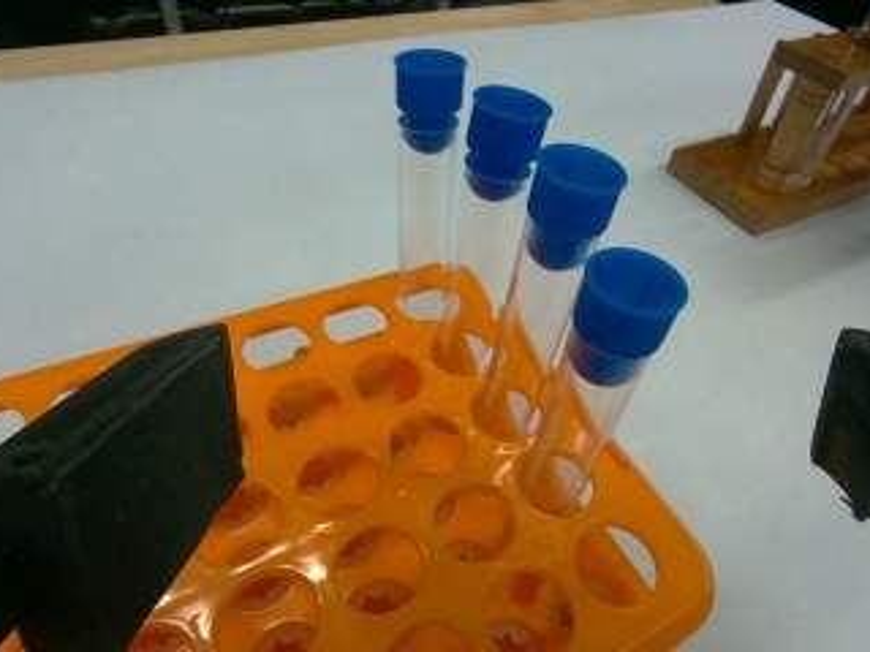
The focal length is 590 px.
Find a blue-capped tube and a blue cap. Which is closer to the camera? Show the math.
Blue-capped tube: pixel (428, 69), depth ≈ 12.9 cm
Blue cap: pixel (580, 177), depth ≈ 10.4 cm
Compare the depths: 10.4 < 12.9
Answer: blue cap
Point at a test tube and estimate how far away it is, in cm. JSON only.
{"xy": [632, 292], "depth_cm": 9.4}
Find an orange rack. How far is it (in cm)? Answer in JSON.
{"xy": [379, 547], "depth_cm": 12.5}
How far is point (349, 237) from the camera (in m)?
0.270
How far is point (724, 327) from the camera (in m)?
0.255
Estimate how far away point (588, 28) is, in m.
0.490
